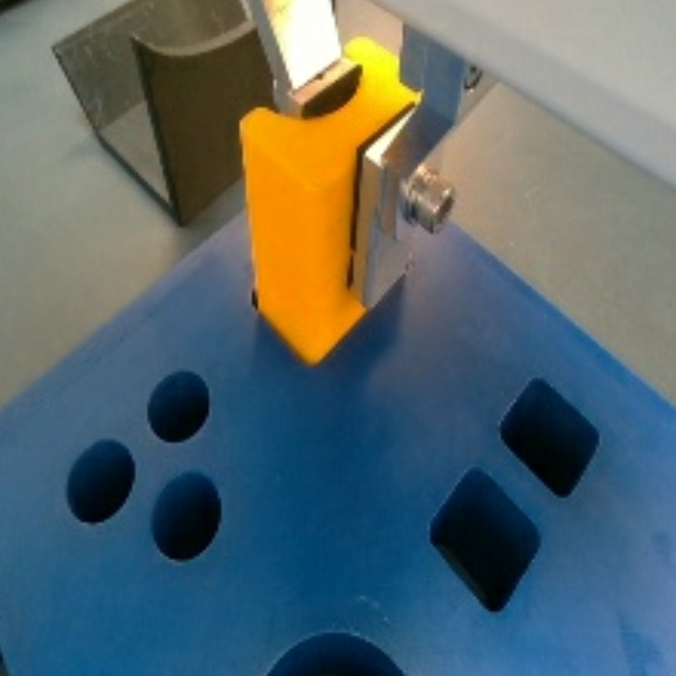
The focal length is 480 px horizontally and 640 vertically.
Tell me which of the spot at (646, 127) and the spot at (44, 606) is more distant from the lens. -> spot at (44, 606)
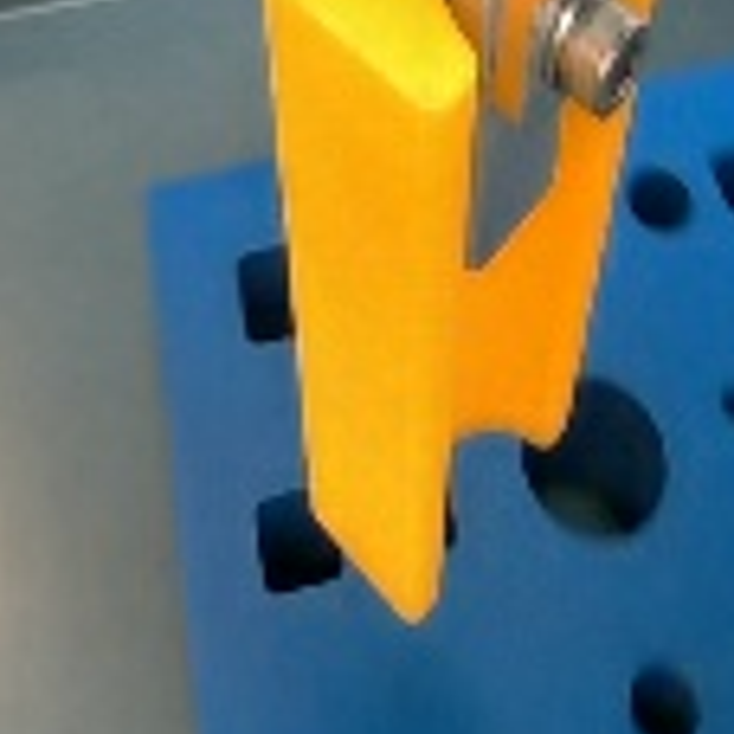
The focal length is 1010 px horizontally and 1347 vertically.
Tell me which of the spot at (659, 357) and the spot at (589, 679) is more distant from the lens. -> spot at (659, 357)
